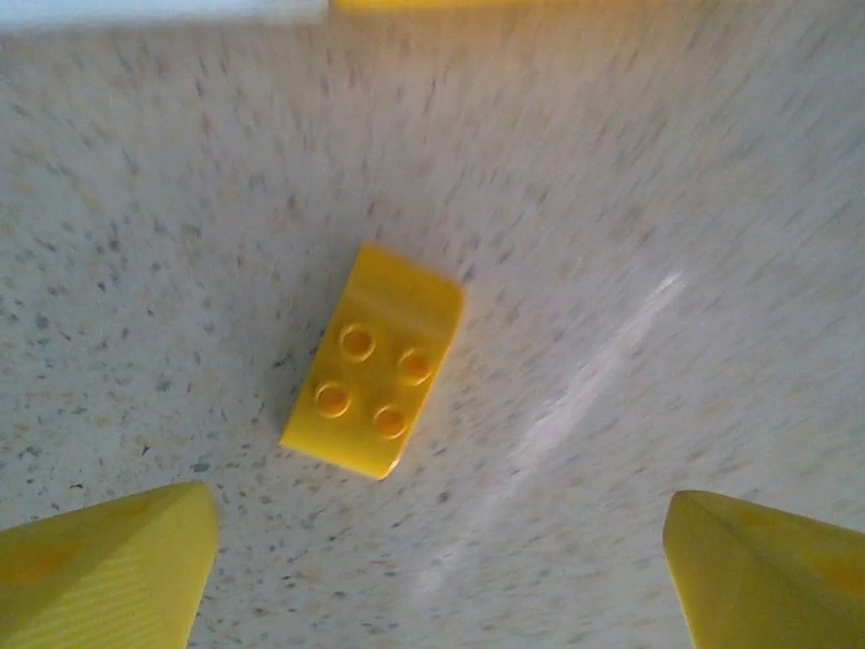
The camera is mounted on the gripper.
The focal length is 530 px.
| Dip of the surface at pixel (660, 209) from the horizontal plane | 0 deg |
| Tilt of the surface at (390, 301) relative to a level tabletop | 32 deg |
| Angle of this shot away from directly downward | 13 deg |
